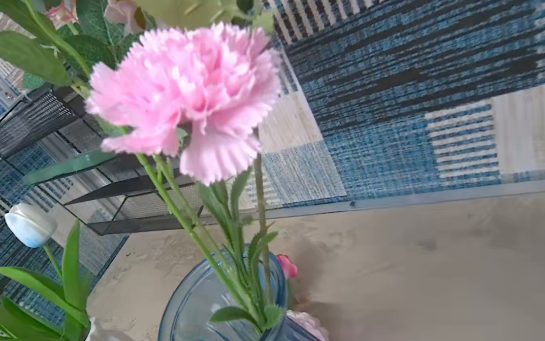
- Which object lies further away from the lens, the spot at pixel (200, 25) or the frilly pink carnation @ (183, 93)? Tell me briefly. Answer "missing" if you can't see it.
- That would be the spot at pixel (200, 25).
